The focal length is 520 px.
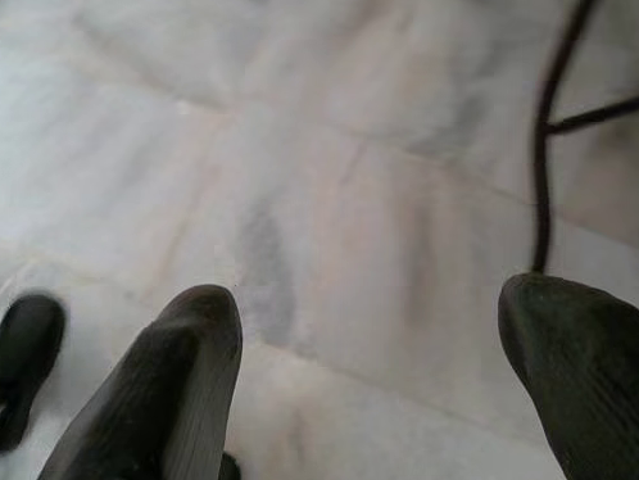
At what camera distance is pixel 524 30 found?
89.4cm

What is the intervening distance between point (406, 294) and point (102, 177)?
0.441 m

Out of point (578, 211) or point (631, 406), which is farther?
point (578, 211)

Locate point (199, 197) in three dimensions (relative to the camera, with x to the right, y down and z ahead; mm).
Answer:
(-163, -58, 706)

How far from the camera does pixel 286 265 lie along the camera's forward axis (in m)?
0.706

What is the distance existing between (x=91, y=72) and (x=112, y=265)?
0.901 ft

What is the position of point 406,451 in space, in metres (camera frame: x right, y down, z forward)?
(0.115, 0.280, 0.678)

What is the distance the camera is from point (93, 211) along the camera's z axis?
0.681 meters

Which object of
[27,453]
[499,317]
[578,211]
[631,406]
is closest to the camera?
[631,406]

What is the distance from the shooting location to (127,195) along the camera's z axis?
0.692 metres

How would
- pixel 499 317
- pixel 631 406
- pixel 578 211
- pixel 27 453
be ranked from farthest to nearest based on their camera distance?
pixel 578 211 > pixel 27 453 > pixel 499 317 > pixel 631 406

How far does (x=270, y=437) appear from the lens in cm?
65.5

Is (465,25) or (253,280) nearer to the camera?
(253,280)

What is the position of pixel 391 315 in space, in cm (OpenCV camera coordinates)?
(10.0, 10.4, 71.5)

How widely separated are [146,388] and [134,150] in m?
0.698

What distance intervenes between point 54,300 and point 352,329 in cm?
36.7

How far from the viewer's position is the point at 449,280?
29.33 inches

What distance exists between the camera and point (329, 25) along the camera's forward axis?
0.832 meters

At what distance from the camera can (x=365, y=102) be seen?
80.4cm

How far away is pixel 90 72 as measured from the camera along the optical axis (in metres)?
0.727

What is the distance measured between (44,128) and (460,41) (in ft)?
2.135

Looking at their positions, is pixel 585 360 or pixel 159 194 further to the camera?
pixel 159 194

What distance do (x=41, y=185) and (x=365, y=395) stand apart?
507 millimetres
